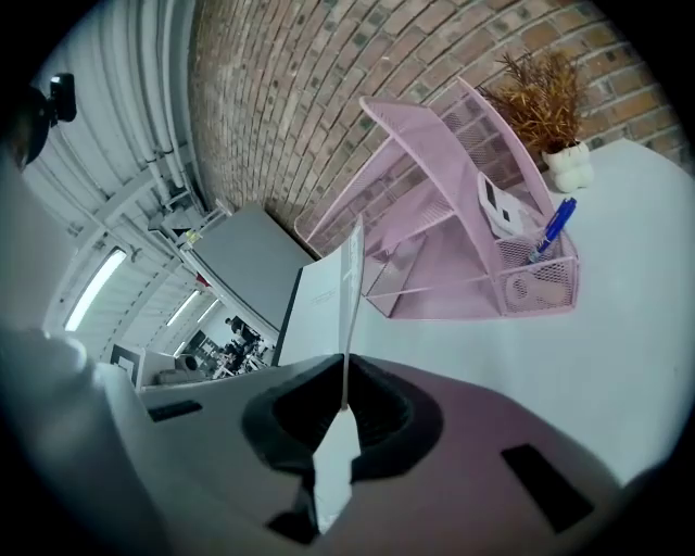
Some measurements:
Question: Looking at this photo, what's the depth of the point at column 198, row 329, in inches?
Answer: approx. 145.6in

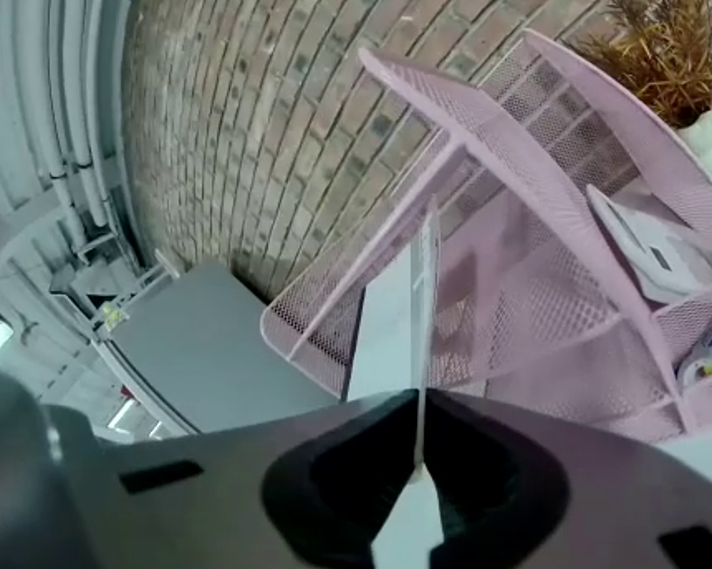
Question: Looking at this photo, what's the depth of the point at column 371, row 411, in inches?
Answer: approx. 3.5in

